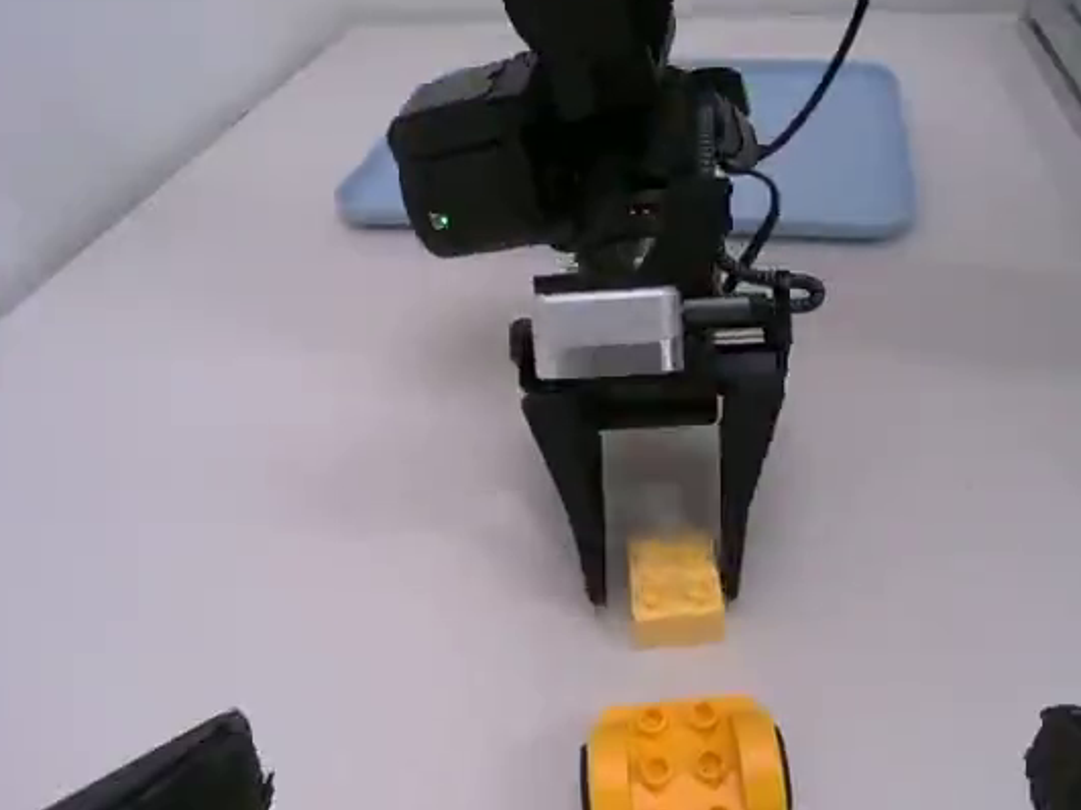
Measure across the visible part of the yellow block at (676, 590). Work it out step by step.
Real size ≈ 3.2 cm
Opposite edges: (632, 596), (719, 586)
Size in the image = sqrt((719 - 632)^2 + (596 - 586)^2) = 88 px
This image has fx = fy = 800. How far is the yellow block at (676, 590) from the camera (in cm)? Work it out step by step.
Depth = focal length * real size / size in the image = 800 * 3.2 / 88 = 29.1 cm
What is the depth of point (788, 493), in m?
0.341
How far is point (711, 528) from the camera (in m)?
0.328
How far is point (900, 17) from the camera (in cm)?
77.9
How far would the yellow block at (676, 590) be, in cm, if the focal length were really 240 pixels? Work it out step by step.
Depth = focal length * real size / size in the image = 240 * 3.2 / 88 = 8.7 cm
